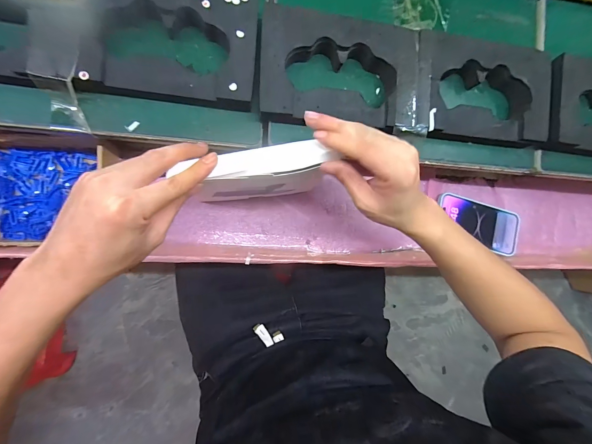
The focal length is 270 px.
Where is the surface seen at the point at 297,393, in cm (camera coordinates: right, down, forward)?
(0.1, 20.1, 31.9)

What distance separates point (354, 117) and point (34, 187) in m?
0.44

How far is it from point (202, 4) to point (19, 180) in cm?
33.4

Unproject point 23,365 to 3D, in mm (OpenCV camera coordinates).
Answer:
(-219, 115, 214)

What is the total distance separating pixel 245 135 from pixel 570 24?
54.6cm

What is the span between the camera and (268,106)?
0.32 metres

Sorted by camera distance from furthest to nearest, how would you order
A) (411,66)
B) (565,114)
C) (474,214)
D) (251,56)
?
(474,214) > (565,114) > (411,66) > (251,56)

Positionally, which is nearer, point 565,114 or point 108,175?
point 108,175

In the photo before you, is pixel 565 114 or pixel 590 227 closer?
pixel 565 114

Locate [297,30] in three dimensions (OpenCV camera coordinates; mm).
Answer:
(1, -224, 324)

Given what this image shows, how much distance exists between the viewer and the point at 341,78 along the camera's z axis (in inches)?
14.50

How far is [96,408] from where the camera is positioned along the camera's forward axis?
0.94 m

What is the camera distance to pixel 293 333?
17.68 inches

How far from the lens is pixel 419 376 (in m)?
1.21

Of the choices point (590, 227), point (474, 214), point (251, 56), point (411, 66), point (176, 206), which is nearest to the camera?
point (176, 206)

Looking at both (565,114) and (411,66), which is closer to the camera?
(411,66)

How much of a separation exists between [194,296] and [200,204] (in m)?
0.17

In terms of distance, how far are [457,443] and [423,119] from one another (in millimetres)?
332

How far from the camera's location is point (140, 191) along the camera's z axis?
212 mm

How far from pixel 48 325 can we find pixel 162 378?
0.94m

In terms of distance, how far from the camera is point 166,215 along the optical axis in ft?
0.82

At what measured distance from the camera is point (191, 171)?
24.3 centimetres

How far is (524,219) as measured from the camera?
0.52 m
